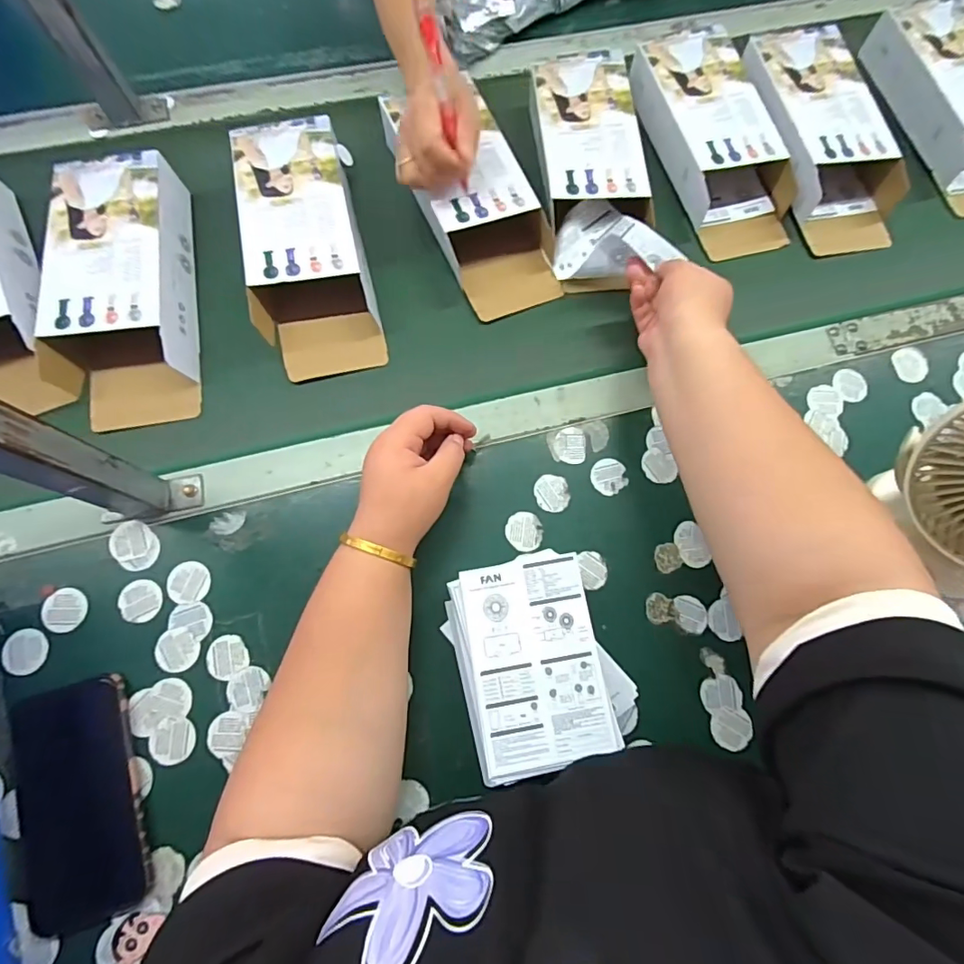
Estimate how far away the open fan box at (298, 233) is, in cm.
48.0
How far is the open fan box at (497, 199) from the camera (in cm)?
50.2
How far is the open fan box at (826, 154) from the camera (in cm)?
53.3
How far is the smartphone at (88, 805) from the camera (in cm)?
37.3
